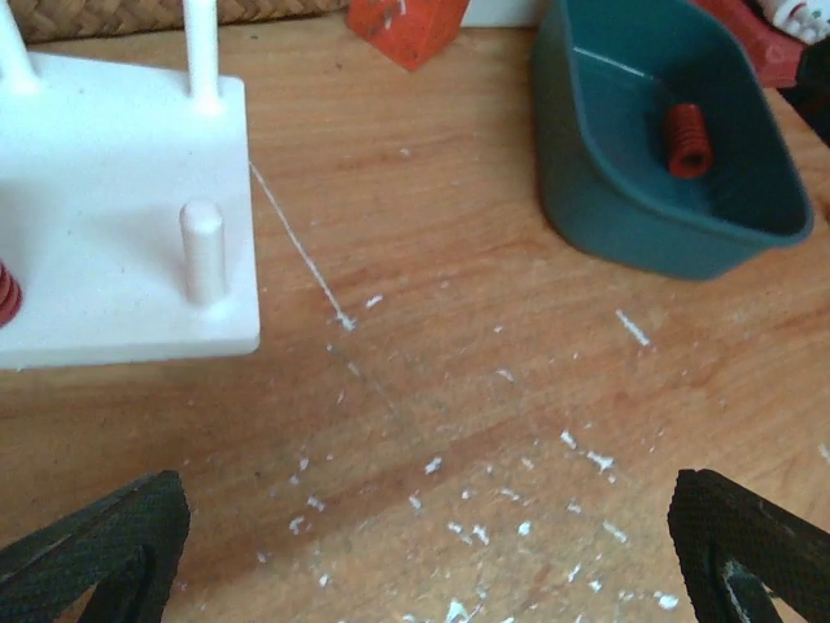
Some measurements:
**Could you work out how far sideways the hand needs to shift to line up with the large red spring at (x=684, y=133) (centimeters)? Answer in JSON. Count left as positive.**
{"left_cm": -19.2}

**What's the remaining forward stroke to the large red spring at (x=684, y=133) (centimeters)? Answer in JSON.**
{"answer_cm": 33.1}

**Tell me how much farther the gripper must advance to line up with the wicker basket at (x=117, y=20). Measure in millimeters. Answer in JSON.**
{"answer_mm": 235}

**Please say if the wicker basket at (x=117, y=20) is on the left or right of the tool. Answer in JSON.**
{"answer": "left"}

